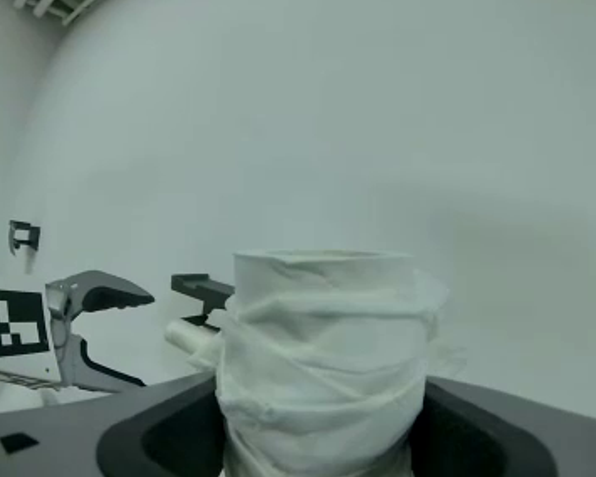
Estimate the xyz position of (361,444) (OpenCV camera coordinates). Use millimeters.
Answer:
(21, 70, 70)

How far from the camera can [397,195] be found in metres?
0.34

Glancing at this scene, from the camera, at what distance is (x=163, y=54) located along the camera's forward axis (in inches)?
23.00

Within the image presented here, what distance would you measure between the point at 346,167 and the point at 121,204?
54.2 centimetres

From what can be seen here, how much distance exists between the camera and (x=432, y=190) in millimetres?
327

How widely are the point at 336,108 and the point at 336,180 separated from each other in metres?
0.12

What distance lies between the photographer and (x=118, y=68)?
67.5 centimetres

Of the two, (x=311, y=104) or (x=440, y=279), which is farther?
(x=311, y=104)

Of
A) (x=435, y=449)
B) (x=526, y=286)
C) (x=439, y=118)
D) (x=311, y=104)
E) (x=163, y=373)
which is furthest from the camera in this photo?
(x=163, y=373)

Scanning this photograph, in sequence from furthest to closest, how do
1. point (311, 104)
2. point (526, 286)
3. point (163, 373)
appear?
point (163, 373), point (311, 104), point (526, 286)

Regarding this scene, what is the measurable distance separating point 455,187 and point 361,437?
346 mm

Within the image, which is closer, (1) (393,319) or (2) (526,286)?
(1) (393,319)

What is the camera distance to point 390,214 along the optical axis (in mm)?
345

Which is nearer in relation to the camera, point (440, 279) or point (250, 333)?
point (250, 333)

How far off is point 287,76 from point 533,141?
423mm

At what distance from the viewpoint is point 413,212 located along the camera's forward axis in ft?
1.09

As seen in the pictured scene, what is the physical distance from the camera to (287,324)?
8.2cm

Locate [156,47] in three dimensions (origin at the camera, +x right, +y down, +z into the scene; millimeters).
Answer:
(-424, -563, 606)

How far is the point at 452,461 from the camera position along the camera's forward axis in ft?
0.19

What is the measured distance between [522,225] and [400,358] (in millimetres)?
345

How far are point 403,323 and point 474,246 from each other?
0.30m

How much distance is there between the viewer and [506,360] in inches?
10.57

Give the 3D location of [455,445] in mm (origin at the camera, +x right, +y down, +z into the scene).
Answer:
(49, 66, 57)
